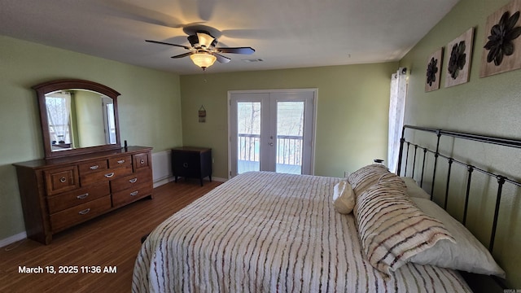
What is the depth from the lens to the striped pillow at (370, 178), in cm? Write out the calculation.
Opposite edges: (352, 188), (384, 165)
Real span across the view ≈ 36.2 cm
Span in pixels = √((384 - 352)² + (188 - 165)²) = 39 px
Focal length ≈ 220 px
Distance from the camera = focal length · real span / span in pixels = 220 · 36.2 / 39 = 204.2 cm
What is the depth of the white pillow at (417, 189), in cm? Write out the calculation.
Opposite edges: (404, 176), (428, 199)
Real span across the view ≈ 26.4 cm
Span in pixels = √((428 - 404)² + (199 - 176)²) = 33 px
Distance from the camera = focal length · real span / span in pixels = 220 · 26.4 / 33 = 176.0 cm
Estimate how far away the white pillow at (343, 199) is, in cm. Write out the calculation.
Opposite edges: (343, 180), (343, 214)
Real span across the view ≈ 27.4 cm
Span in pixels = 214 - 180 = 34 px
Distance from the camera = focal length · real span / span in pixels = 220 · 27.4 / 34 = 177.3 cm
